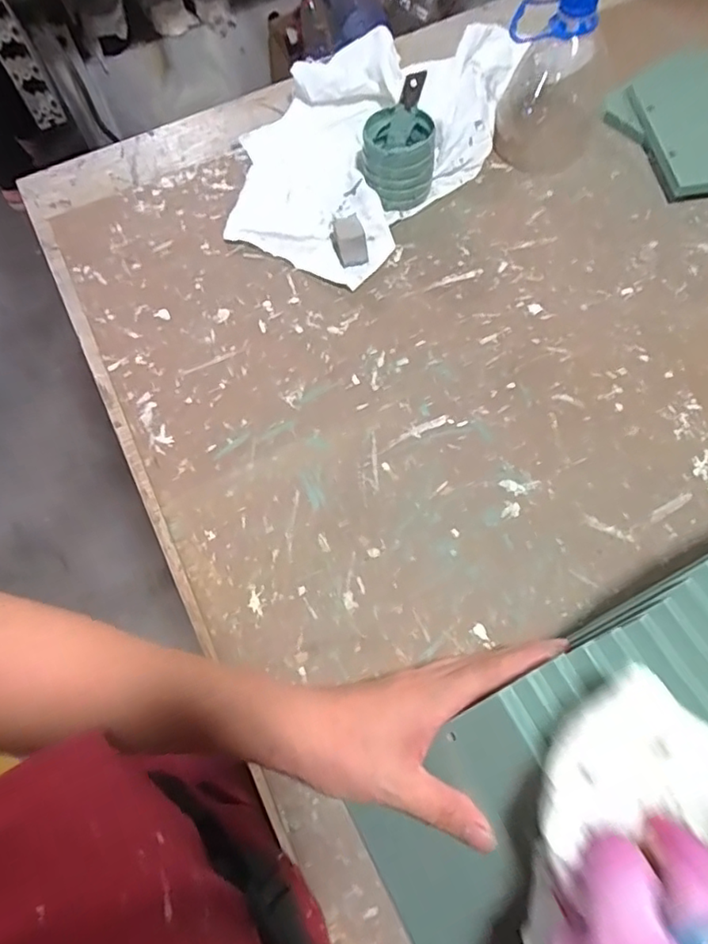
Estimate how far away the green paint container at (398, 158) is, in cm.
54.3
